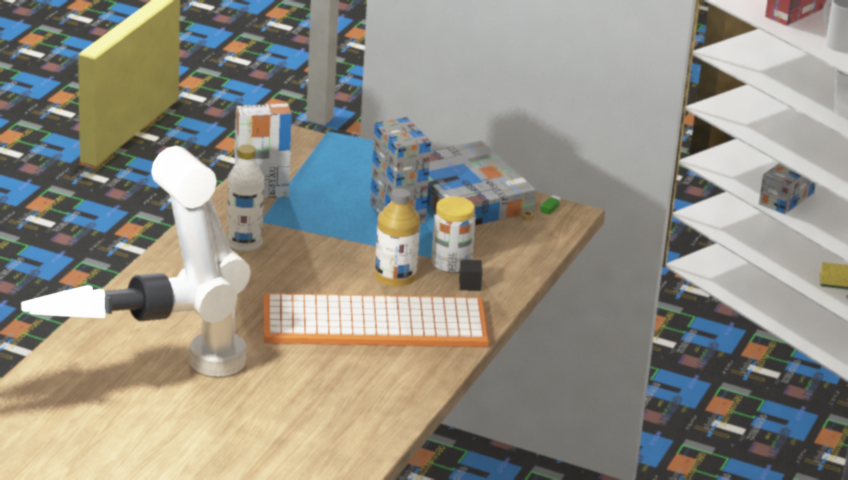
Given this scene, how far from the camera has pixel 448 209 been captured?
4118mm

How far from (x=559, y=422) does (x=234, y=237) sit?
1142 mm

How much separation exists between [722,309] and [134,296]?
2.274 meters

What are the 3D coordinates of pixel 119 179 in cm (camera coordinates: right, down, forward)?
(-73.8, -14.7, 601.4)

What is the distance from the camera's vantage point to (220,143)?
619.8 centimetres

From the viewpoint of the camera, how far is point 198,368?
386.0 cm

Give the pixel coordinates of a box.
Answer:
(478,182)

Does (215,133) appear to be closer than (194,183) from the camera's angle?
No

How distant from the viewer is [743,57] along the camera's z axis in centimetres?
551.6

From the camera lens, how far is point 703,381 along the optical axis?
540.5 centimetres

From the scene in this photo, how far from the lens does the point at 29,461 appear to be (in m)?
3.644

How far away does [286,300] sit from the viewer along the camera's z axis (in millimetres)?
4033

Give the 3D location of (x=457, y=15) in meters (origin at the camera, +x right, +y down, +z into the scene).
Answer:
(0.064, -0.429, 4.739)

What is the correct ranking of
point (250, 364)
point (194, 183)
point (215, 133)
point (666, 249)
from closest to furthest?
point (194, 183)
point (250, 364)
point (666, 249)
point (215, 133)

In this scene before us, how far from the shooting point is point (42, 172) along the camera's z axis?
602.1cm

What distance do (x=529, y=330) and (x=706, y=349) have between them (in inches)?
26.03

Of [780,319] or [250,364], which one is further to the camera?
[780,319]

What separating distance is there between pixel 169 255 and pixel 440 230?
0.457 m
